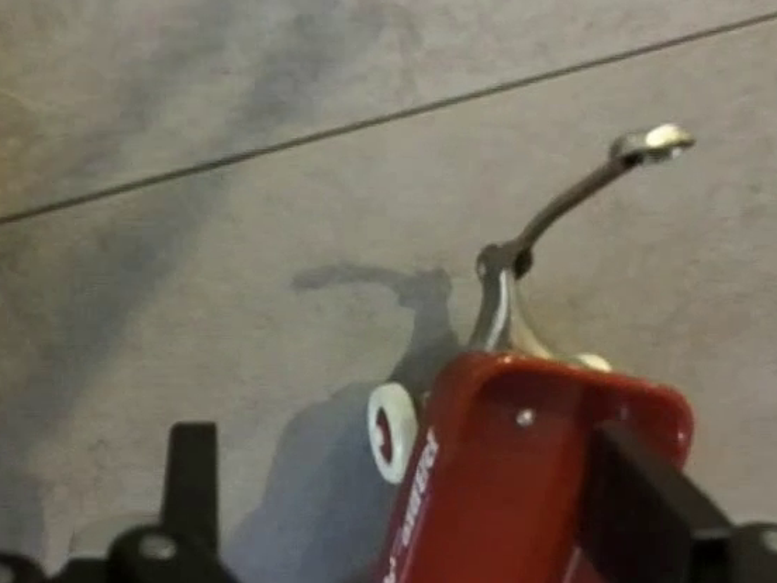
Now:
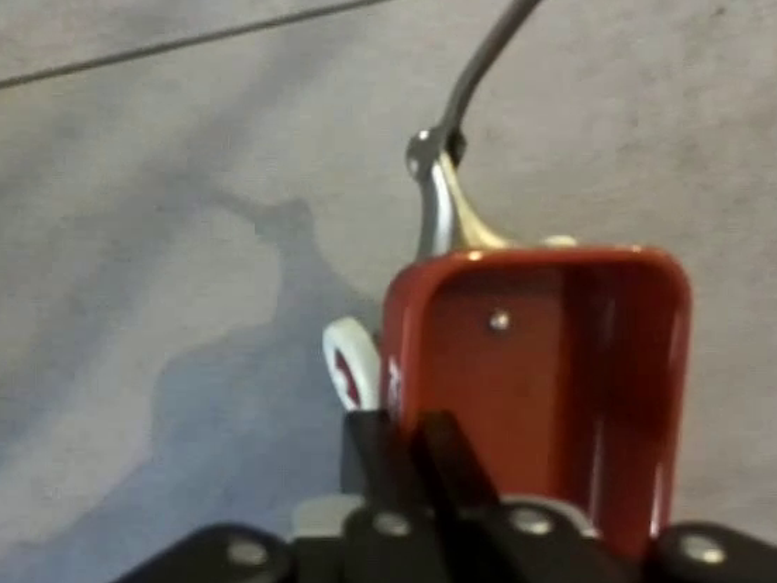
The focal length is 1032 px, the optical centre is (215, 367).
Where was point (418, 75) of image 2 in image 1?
[553, 152]
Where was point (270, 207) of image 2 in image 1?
[412, 278]
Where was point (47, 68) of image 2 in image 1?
[209, 160]
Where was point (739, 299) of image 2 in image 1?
out of view
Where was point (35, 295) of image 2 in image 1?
[196, 368]
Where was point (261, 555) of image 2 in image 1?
on the gripper
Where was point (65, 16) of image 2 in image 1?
[227, 111]
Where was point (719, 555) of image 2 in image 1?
on the gripper
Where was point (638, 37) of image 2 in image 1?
[760, 109]
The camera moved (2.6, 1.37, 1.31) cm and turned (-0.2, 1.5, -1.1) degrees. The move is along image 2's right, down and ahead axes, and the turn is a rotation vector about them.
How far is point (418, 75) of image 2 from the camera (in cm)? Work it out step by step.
In image 1: (553, 152)
Lens distortion: small
With the camera's turn undone = (553, 152) rotated by (0.2, -1.5, 1.1) degrees = (528, 156)
Parallax in x = 528 - 418 = 110 px
Pixels from centre = 528 - 215 = 313 px
Depth = (focal length * move right - pixels from centre * move ahead) / parallax = (1032 * 2.6 - 313 * 1.31) / 110 = (2683.2 - 410.03) / 110 = 2273.17 / 110 = 20.7 cm
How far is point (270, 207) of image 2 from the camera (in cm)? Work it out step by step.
In image 1: (412, 278)
Lens distortion: small
With the camera's turn undone = (412, 278) rotated by (0.2, -1.5, 1.1) degrees = (386, 278)
Parallax in x = 386 - 270 = 116 px
Pixels from centre = 386 - 215 = 171 px
Depth = (focal length * move right - pixels from centre * move ahead) / parallax = (1032 * 2.6 - 171 * 1.31) / 116 = (2683.2 - 224.01) / 116 = 2459.19 / 116 = 21.2 cm
